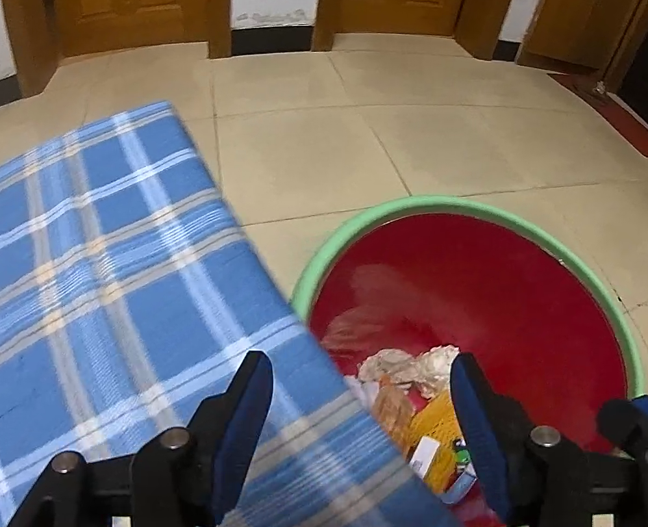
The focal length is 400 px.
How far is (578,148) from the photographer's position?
1.402m

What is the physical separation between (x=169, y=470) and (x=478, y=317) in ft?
1.202

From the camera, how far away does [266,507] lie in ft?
0.466

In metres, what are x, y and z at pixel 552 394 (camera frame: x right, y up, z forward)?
(0.201, -0.120, 0.301)

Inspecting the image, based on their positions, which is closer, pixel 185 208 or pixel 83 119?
pixel 185 208

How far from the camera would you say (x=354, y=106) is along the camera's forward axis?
1.346 metres

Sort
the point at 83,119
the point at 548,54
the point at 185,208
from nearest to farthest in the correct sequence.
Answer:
the point at 185,208 < the point at 83,119 < the point at 548,54

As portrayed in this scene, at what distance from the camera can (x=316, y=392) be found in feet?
0.574

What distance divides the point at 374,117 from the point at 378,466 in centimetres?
131.6

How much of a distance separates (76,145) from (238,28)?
1467 mm

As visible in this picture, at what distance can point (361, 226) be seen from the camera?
0.870ft

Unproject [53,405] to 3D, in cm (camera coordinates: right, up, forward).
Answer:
(-13.5, -6.9, 15.5)

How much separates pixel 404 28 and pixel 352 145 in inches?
45.12

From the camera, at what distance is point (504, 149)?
4.249 feet

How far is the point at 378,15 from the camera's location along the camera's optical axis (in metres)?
1.744

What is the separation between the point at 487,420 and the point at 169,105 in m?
0.332

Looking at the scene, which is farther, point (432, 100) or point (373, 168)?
point (432, 100)

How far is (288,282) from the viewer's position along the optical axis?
2.888 feet

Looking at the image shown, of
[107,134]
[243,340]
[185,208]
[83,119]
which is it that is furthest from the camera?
[83,119]

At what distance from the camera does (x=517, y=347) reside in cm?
35.6

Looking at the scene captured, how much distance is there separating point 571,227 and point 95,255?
4.176 feet

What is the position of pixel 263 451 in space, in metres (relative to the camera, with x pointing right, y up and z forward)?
(-0.028, -0.080, 0.157)

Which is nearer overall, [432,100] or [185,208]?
[185,208]
